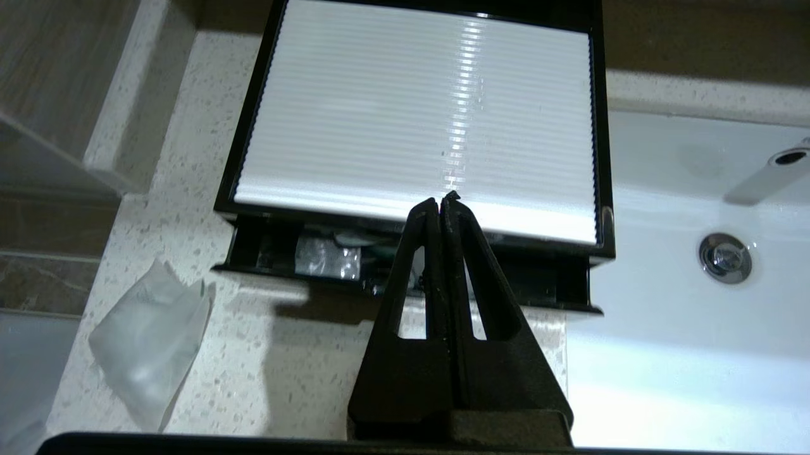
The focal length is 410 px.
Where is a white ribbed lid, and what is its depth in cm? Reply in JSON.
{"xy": [417, 120], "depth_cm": 23.9}
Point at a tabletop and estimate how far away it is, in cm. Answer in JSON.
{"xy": [285, 354], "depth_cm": 25.9}
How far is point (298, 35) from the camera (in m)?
0.258
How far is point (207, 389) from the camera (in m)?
0.250
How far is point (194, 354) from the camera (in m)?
0.253
